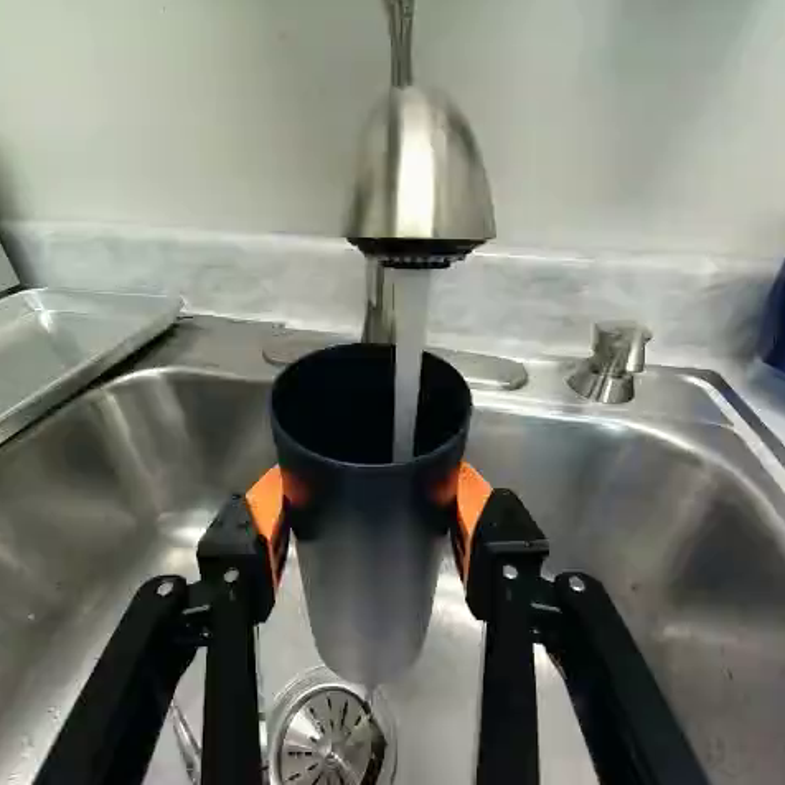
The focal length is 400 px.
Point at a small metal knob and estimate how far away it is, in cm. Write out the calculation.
Location: (614, 360)
Endpoints: (595, 401), (625, 322)
Size in pixels = √((625 - 595)² + (401 - 322)²) = 85 px
Real size ≈ 6.8 cm
Distance from the camera = focal length × real size / size in pixels = 400 × 6.8 / 85 = 32.0 cm
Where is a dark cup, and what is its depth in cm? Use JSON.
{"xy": [365, 569], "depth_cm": 13.5}
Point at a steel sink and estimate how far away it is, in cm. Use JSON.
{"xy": [680, 536], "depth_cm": 30.7}
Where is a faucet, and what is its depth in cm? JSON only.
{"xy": [421, 167], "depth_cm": 12.0}
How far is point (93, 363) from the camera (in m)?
0.351
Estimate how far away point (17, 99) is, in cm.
42.5
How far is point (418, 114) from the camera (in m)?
0.126
